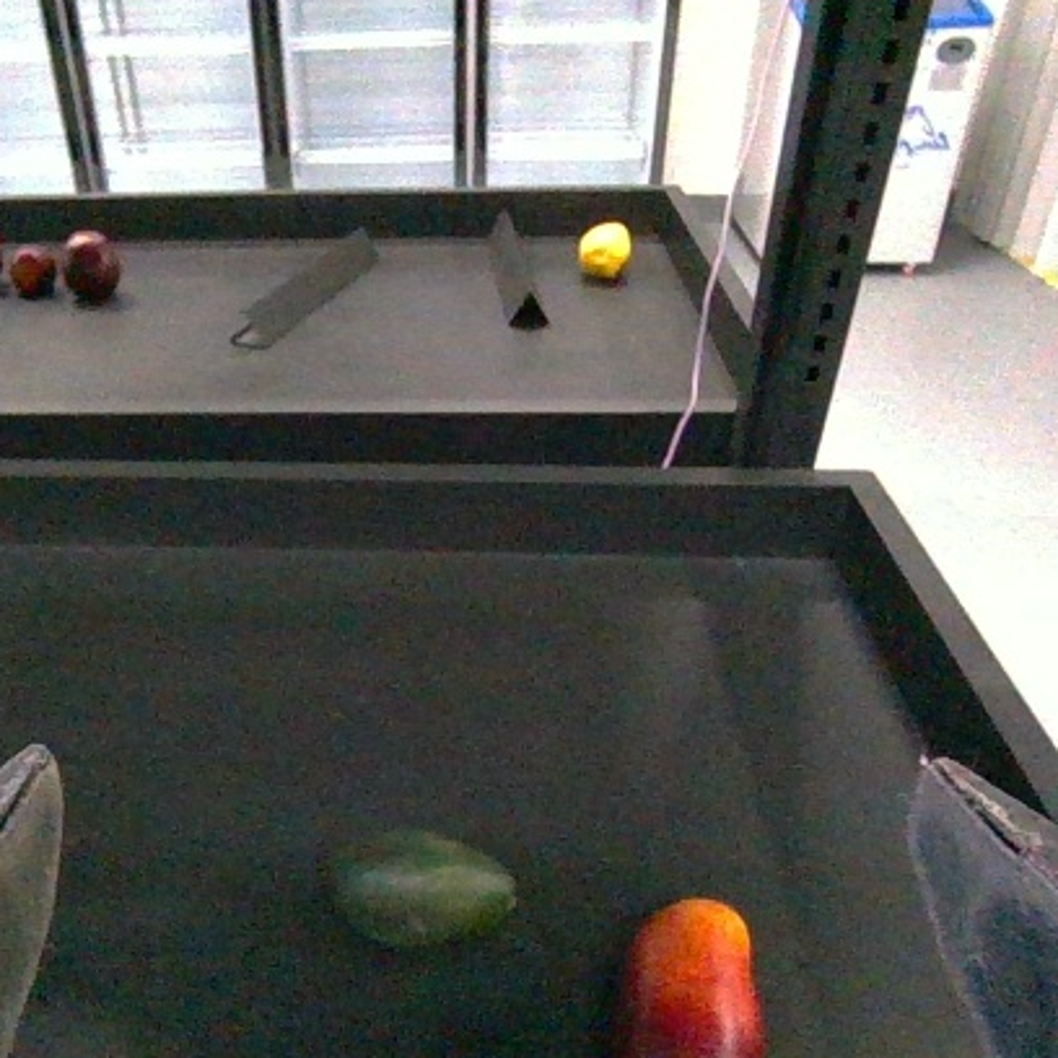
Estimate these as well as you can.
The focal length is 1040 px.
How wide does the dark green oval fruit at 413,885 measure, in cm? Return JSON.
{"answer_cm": 5.7}

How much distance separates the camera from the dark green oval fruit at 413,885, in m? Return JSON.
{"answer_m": 0.525}

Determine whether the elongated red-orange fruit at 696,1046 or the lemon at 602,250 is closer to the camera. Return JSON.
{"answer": "elongated red-orange fruit"}

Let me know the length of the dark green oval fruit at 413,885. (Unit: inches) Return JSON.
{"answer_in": 3.5}

